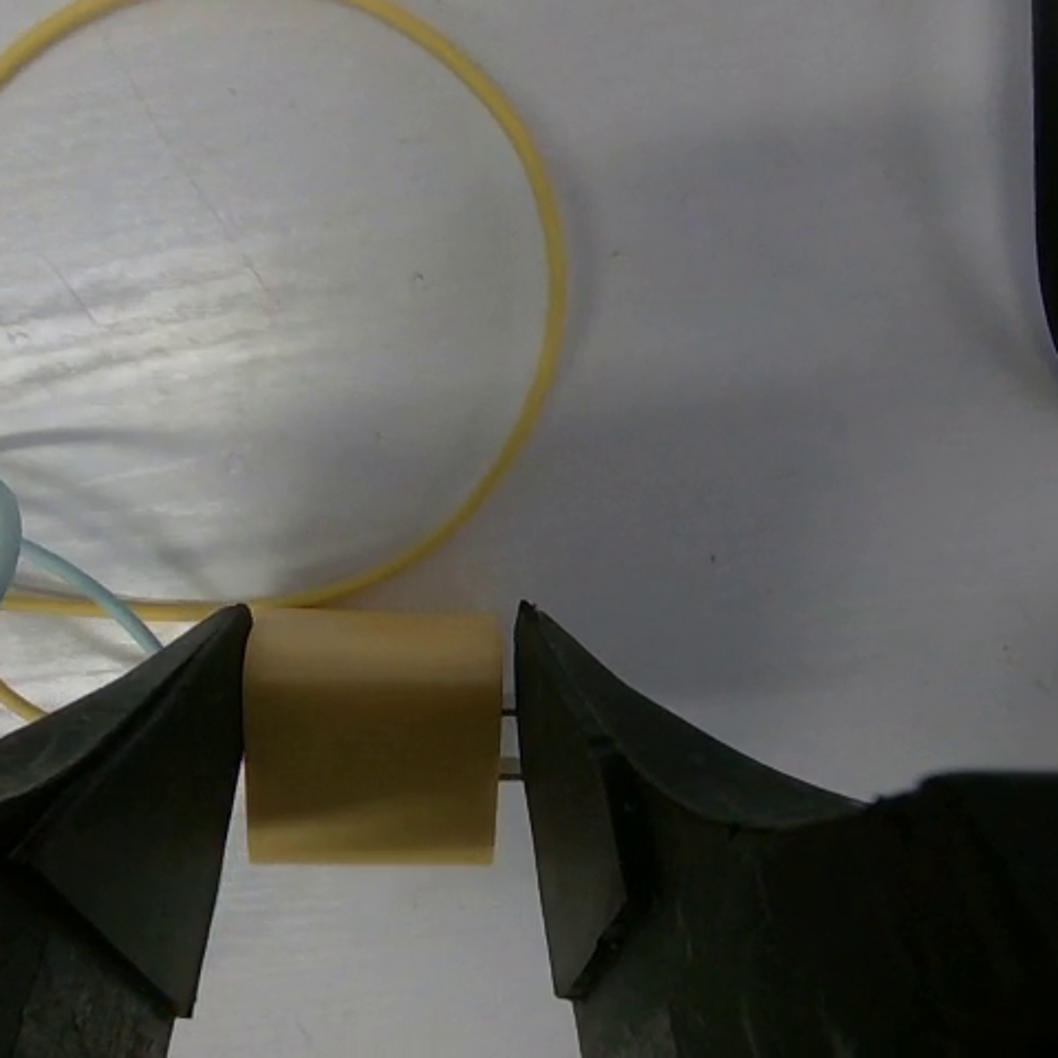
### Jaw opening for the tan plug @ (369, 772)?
Probably around 37mm.

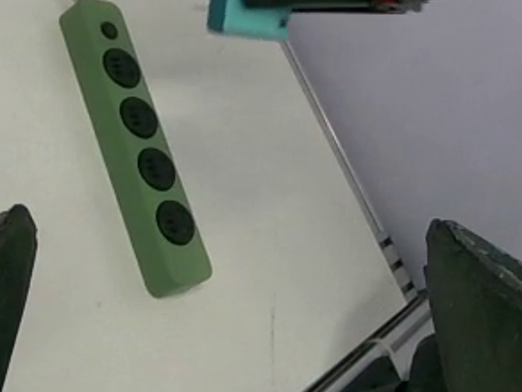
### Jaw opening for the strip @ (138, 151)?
Probably around 51mm.

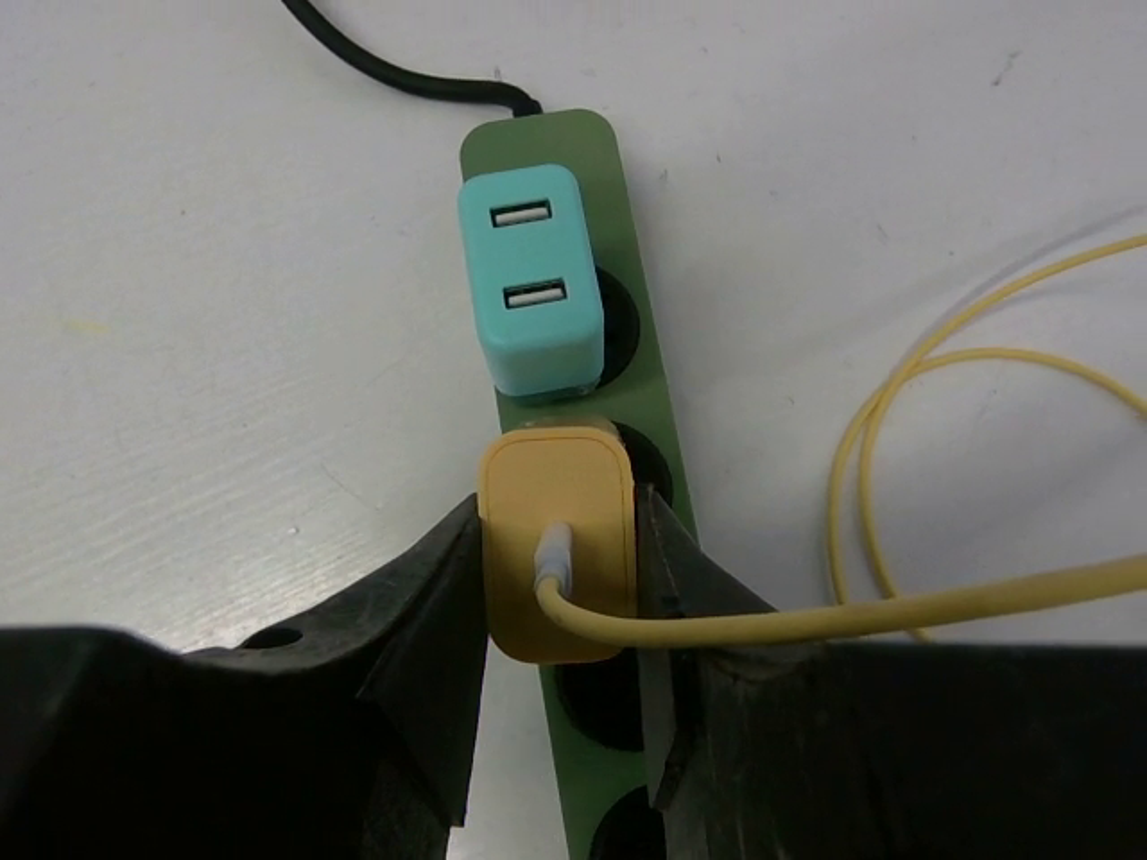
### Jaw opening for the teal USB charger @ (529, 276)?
Probably around 25mm.

